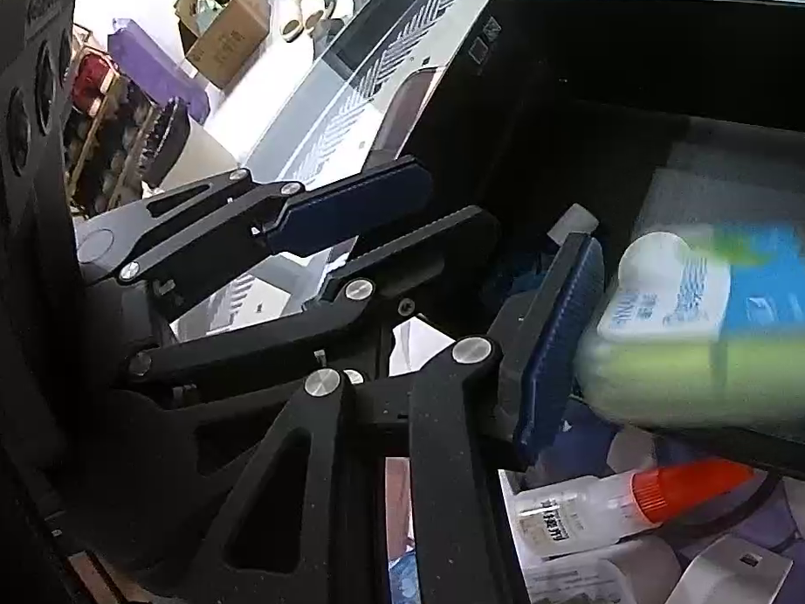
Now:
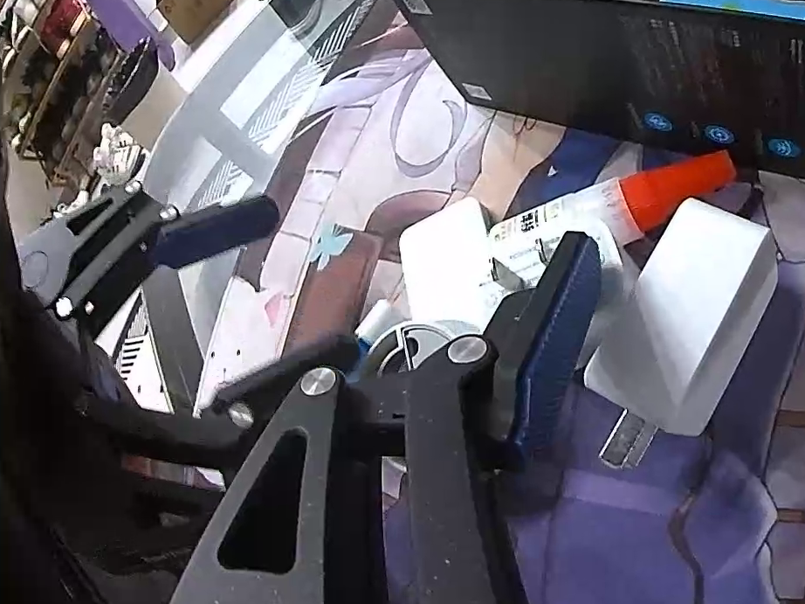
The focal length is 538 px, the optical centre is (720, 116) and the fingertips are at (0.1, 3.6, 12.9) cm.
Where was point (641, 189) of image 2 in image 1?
[653, 490]
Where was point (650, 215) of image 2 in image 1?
[661, 515]
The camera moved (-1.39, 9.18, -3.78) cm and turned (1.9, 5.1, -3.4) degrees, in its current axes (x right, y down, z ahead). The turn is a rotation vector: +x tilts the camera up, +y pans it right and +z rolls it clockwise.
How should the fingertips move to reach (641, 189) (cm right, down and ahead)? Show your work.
Same point in image 1: (653, 490)
Lens distortion: too large to triangulate
Depth ≈ 16.1 cm
Right of the camera = (x − centre x) × depth ÷ focal length = (641 − 720) × 16.1 ÷ 538 = -2.4 cm
Down from the camera = (y − centre y) × depth ÷ focal length = (189 − 116) × 16.1 ÷ 538 = 2.2 cm
Offset = (right, down, depth) − fingertips = (-2.4, 2.2, 16.1) − (0.1, 3.6, 12.9) = (-2.5, -1.4, 3.2) cm
If I closed now, would that point be between the fingertips? no
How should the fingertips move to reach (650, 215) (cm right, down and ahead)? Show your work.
Same point in image 1: (661, 515)
Lens distortion: too large to triangulate
Depth ≈ 15.9 cm
Right of the camera = (x − centre x) × depth ÷ focal length = (650 − 720) × 15.9 ÷ 538 = -2.1 cm
Down from the camera = (y − centre y) × depth ÷ focal length = (215 − 116) × 15.9 ÷ 538 = 2.9 cm
Offset = (right, down, depth) − fingertips = (-2.1, 2.9, 15.9) − (0.1, 3.6, 12.9) = (-2.2, -0.7, 3.0) cm
If I closed now, would that point be between the fingertips? no
